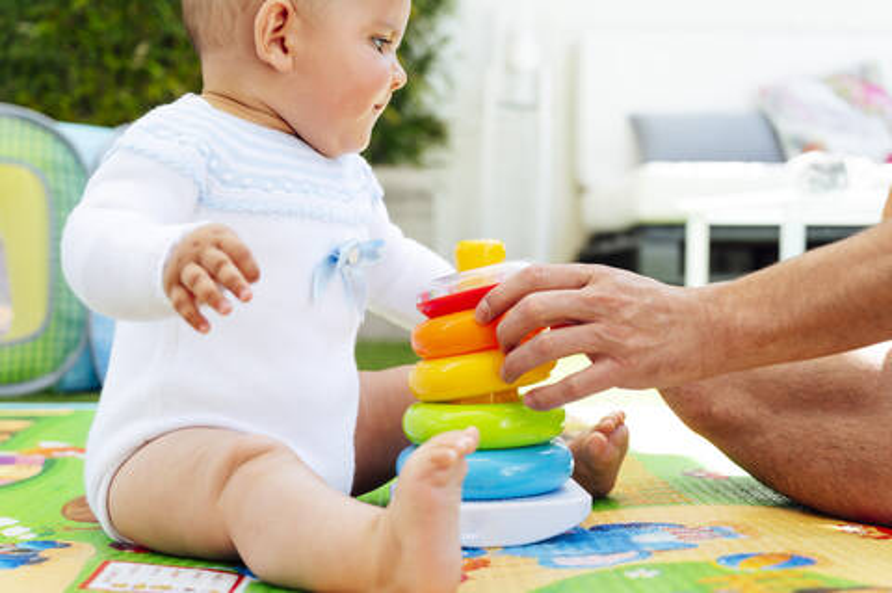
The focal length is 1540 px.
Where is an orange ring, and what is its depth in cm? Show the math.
Location: (454, 335)
Endpoints: (413, 341), (495, 331)
Apparent size = sqrt((495 - 413)**2 + (341 - 331)**2) = 83 px
True size ~ 5.7 cm
Distance = focal length * true size / apparent size = 1540 * 5.7 / 83 = 105.8 cm
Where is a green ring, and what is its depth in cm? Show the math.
Location: (485, 421)
Endpoints: (404, 419), (562, 426)
Apparent size = sqrt((562 - 404)**2 + (426 - 419)**2) = 158 px
True size ~ 10.8 cm
Distance = focal length * true size / apparent size = 1540 * 10.8 / 158 = 105.3 cm
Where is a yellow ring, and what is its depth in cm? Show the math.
Location: (467, 376)
Endpoints: (409, 382), (552, 367)
Apparent size = sqrt((552 - 409)**2 + (382 - 367)**2) = 144 px
True size ~ 9.8 cm
Distance = focal length * true size / apparent size = 1540 * 9.8 / 144 = 104.8 cm
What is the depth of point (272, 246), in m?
1.06
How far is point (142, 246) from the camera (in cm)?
93.9
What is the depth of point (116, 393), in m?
1.06
